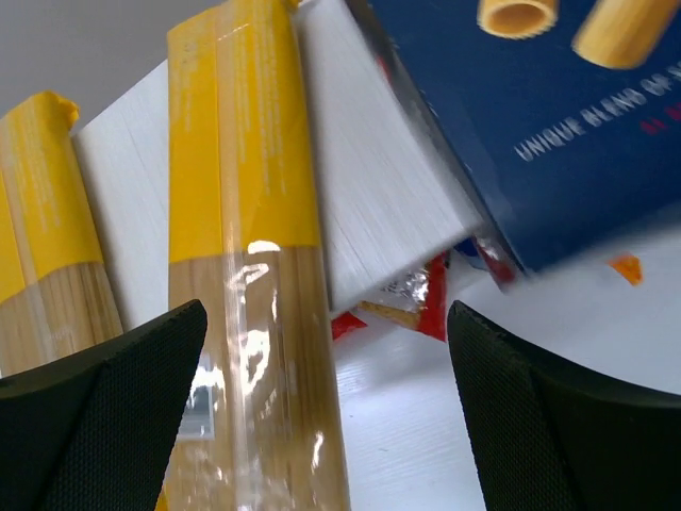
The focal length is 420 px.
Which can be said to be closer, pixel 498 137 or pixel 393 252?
pixel 498 137

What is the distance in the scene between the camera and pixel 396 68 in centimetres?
14.5

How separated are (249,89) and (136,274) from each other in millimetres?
129

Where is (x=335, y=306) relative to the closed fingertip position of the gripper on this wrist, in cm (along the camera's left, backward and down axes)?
(-0.4, -6.0, 0.7)

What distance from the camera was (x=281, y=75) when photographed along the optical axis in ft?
0.690

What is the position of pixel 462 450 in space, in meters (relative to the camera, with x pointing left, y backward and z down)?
(-0.148, -0.505, 0.233)

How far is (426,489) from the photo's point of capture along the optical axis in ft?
1.674

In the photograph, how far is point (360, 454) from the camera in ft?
1.774

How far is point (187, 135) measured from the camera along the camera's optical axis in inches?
8.71

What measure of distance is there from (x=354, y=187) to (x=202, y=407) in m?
0.129

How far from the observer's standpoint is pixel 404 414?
20.93 inches

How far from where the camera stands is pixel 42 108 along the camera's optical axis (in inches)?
10.62

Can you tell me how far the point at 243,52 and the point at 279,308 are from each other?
132 millimetres

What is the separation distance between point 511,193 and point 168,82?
0.208 metres

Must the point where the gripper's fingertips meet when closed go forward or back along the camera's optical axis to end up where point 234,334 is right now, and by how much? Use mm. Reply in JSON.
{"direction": "forward", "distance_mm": 44}

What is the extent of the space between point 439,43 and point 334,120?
3.77 inches

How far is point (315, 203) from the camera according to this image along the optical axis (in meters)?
0.208

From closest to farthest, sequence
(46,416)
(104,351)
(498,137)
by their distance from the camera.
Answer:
(46,416), (104,351), (498,137)

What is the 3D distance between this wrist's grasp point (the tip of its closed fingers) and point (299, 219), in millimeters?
64

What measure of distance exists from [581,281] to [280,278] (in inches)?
17.07

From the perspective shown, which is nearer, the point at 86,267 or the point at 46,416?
the point at 46,416

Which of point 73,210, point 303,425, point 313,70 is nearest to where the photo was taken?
point 303,425

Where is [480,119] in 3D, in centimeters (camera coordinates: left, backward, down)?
(-4.2, -12.5, -4.2)

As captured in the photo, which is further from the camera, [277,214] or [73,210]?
[73,210]

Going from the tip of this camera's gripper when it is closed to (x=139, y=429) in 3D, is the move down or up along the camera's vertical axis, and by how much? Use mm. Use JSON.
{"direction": "down", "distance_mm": 25}

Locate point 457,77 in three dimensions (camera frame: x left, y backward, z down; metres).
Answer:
(-0.036, -0.129, -0.057)

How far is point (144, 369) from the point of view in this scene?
0.336 ft
